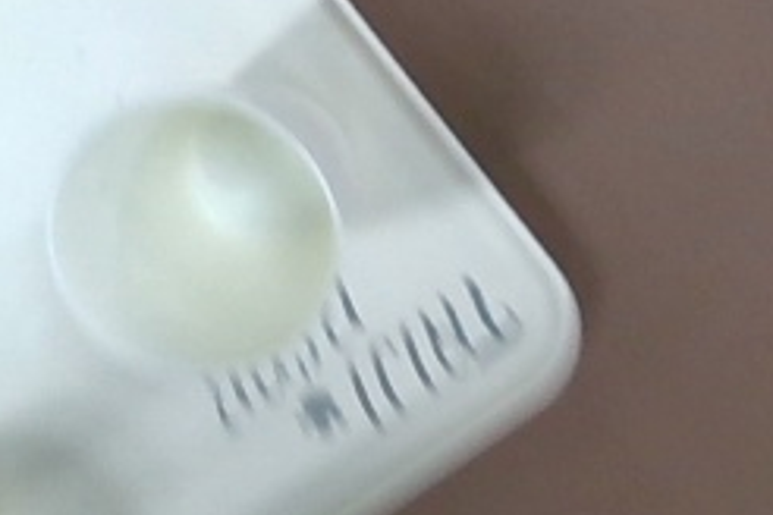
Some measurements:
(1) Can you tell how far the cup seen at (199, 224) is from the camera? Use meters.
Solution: Maybe 0.396 meters.
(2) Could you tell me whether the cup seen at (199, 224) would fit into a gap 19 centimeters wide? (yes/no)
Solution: Yes.
